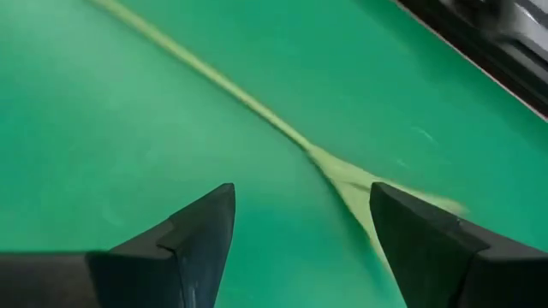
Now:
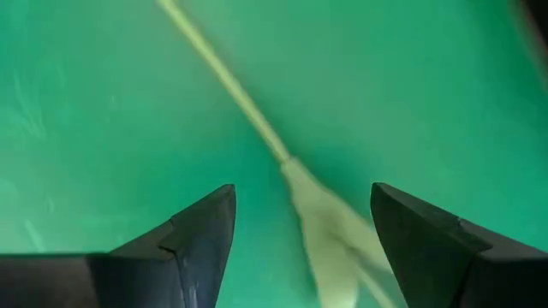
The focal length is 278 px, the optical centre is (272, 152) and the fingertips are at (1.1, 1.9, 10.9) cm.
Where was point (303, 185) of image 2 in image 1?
[329, 162]
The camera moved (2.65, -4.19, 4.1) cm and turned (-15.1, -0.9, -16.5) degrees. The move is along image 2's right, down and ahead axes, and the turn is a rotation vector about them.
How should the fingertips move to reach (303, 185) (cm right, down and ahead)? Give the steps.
Same point in image 1: (329, 162)
Lens distortion: small
Corrected for the turn = (329, 162) rotated by (15.1, 0.9, 16.5) degrees = (340, 106)
Disparity in y = 106 - 185 = -79 px
Pixels from centre = 106 - 152 = -46 px
Depth = (focal length * move down - pixels from centre * move ahead) / disparity = (278 * (-4.19) - (-46) * 4.1) / (-79) = (-1164.82 - (-188.6)) / (-79) = -976.22 / (-79) = 12.4 cm
Right of the camera = (x - centre x) * depth / focal length = (303 - 272) * 12.4 / 278 = 1.4 cm
Down from the camera = (y - centre y) * depth / focal length = (185 - 152) * 12.4 / 278 = 1.5 cm
From the fingertips = (right, down, depth) - fingertips = (1.4, 1.5, 12.4) - (1.1, 1.9, 10.9) = (0.3, -0.4, 1.5) cm
Would the fingertips close on that exact spot? maybe
